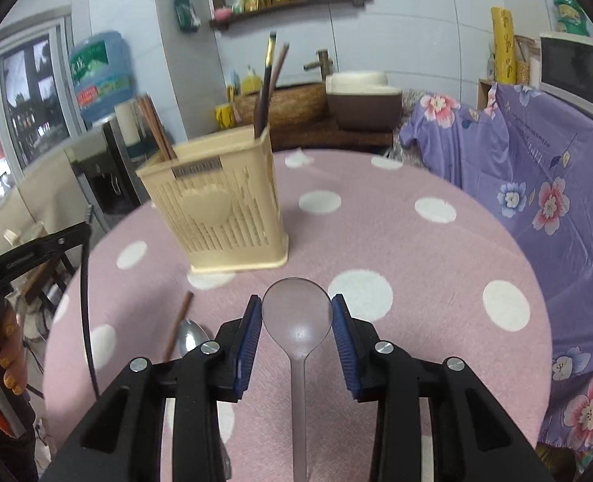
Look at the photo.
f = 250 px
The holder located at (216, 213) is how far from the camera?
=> 24.4 centimeters
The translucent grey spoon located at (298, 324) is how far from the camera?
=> 11.2 centimeters
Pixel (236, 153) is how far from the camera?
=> 20.1 centimeters
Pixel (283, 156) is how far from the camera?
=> 57.8 centimeters
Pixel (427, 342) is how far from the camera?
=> 19.1 centimeters
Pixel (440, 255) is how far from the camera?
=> 26.6 centimeters
